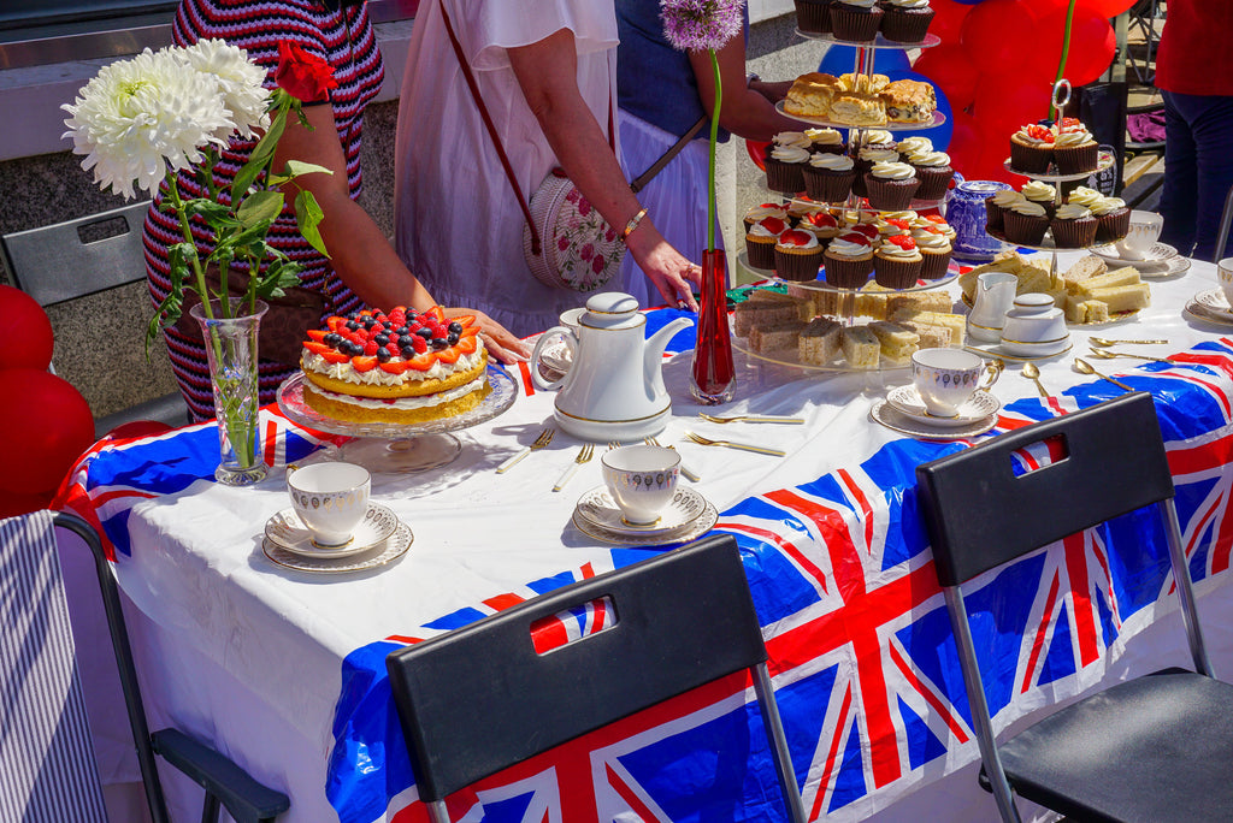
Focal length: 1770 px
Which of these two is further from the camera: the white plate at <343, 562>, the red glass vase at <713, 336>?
red glass vase
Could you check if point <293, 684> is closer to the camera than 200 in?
yes
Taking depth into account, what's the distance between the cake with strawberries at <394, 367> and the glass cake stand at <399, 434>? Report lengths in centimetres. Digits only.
8.2
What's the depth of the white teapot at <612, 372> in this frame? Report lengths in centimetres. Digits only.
227.0
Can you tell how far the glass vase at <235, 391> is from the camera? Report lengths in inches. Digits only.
84.5
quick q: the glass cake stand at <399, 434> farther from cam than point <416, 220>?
no
